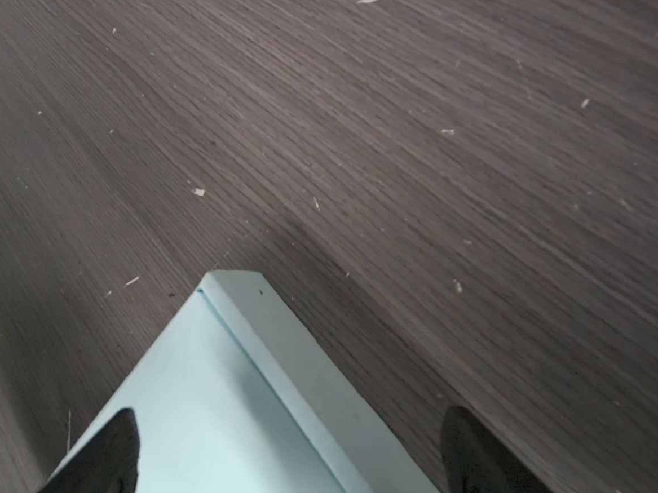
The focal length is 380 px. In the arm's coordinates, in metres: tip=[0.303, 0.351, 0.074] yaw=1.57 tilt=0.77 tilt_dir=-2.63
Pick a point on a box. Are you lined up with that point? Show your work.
Box: pixel (234, 425)
Where the gripper would land if lowered straight down: (315, 406)
Offset right in the image ≈ -0.025 m
Offset up in the image ≈ -0.007 m
Image right, in the arm's axes = (cos(yaw), sin(yaw)) = (cos(1.57), sin(1.57)) = (0.001, 1.000)
Image up, in the arm's axes = (-sin(yaw), cos(yaw)) = (-1.000, 0.001)
Move = offset right · image right + offset up · image up = -0.025 · (0.001, 1.000) + (-0.007) · (-1.000, 0.001) = (0.007, -0.025) m
Target = tip + move = (0.303, 0.351) + (0.007, -0.025) = (0.310, 0.326) m
Distance to move = √(0.007² + (-0.025)²) = 0.026 m
Lined up (within 0.02 m)? 0.026 ≥ 0.02, so no
